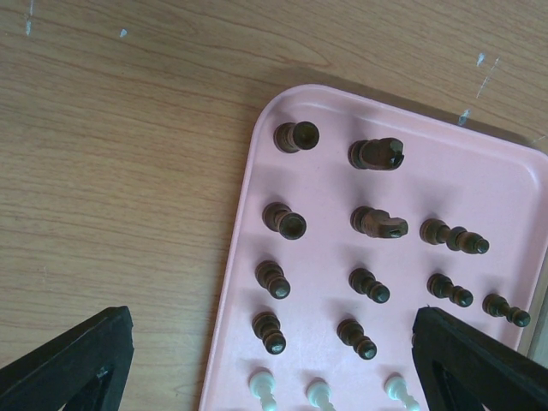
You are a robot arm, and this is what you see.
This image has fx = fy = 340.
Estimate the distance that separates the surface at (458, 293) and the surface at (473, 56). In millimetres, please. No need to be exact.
approximately 150 mm
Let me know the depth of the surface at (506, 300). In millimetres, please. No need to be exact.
approximately 238 mm
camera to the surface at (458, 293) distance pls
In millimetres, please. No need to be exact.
approximately 205 mm
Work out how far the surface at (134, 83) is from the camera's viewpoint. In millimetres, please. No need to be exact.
approximately 166 mm
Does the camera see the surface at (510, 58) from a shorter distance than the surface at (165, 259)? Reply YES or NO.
NO
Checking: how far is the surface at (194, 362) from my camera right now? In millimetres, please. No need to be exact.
approximately 196 mm
